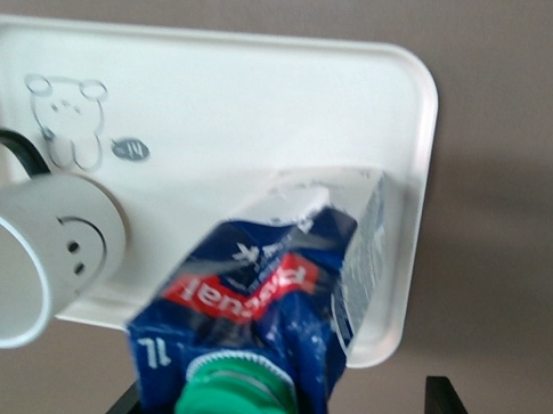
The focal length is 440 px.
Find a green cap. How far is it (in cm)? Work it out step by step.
Pixel: (236, 410)
Endpoints: (175, 412), (295, 412)
Span in the image = 295 − 175 = 120 px
Real span ≈ 3.1 cm
Depth = focal length × real span ÷ span in the image = 440 × 3.1 ÷ 120 = 11.4 cm
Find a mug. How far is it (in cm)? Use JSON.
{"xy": [43, 236], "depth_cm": 24.9}
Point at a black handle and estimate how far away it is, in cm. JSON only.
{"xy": [18, 144], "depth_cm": 29.0}
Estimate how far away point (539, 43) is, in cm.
24.8
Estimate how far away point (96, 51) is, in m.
0.286
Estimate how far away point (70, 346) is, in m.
0.376
